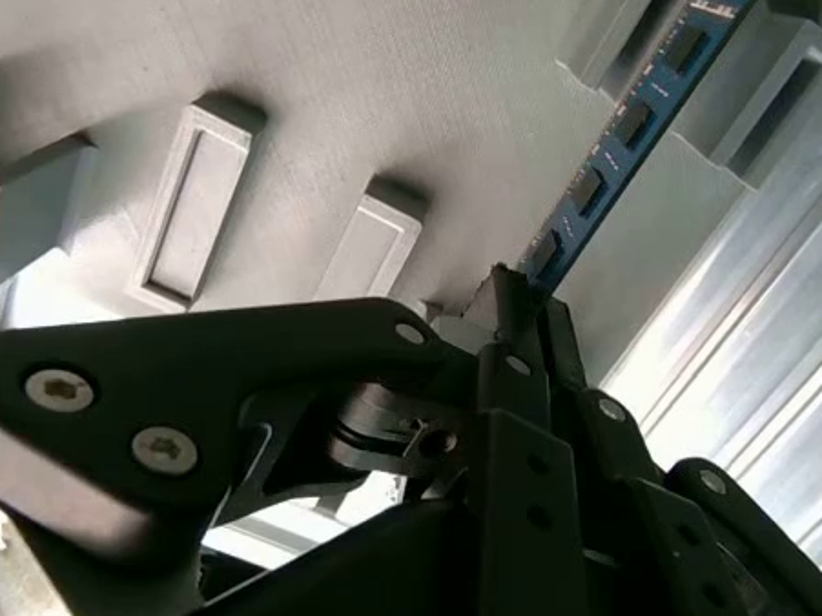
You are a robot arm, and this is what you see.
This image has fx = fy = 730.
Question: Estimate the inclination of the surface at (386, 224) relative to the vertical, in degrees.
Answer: 83

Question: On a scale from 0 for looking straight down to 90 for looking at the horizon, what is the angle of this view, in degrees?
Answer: 28

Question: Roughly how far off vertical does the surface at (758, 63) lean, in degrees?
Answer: 6

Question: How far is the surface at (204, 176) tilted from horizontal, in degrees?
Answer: 3

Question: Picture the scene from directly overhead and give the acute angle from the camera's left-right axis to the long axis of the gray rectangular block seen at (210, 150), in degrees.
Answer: 64

